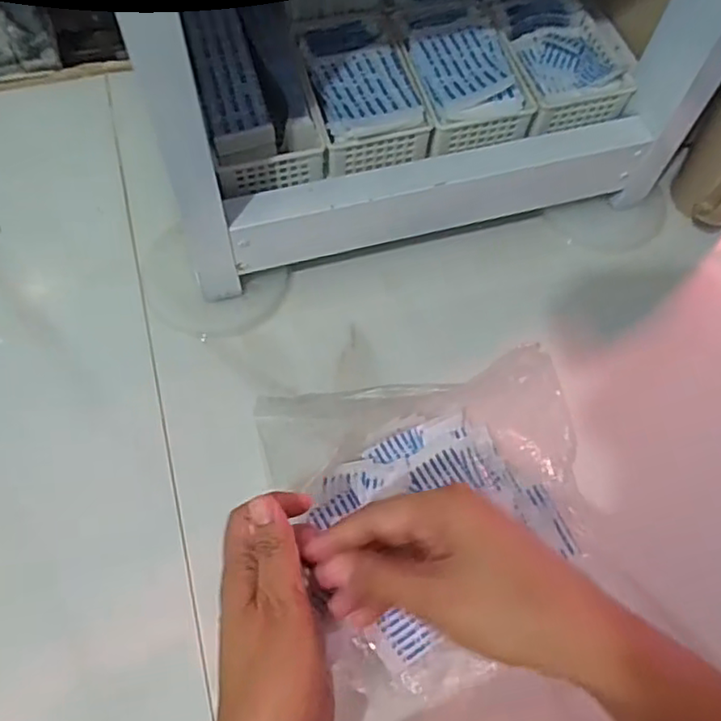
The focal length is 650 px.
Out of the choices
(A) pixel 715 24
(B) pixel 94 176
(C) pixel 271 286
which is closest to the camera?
(A) pixel 715 24

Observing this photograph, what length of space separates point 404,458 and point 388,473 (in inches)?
0.58

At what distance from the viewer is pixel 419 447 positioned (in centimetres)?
42.9

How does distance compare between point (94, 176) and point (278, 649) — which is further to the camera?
point (94, 176)

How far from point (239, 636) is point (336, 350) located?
0.23 metres

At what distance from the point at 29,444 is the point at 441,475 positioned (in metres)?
0.28

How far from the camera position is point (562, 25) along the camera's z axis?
50.2 centimetres

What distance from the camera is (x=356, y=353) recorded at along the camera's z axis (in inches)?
18.59

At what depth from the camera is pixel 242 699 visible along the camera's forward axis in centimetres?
26.8

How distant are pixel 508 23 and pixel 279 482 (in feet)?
1.24

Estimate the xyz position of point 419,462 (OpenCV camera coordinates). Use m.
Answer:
(0.039, 0.067, 0.425)

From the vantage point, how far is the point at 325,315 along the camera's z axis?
48.2 cm

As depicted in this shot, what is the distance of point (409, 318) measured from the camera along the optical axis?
0.49 metres

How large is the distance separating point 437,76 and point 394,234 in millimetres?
115

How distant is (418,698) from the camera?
373mm

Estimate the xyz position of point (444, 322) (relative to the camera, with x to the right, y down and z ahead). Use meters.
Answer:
(0.063, -0.029, 0.487)

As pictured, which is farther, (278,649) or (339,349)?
(339,349)

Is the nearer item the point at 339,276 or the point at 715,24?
the point at 715,24

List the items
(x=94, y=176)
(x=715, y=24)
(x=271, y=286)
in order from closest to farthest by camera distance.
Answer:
(x=715, y=24), (x=271, y=286), (x=94, y=176)

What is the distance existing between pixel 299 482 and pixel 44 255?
0.28m

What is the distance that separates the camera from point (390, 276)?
0.50 meters

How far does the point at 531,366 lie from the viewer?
472 millimetres

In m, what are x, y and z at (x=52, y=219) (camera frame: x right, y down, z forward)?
(-0.249, -0.114, 0.526)
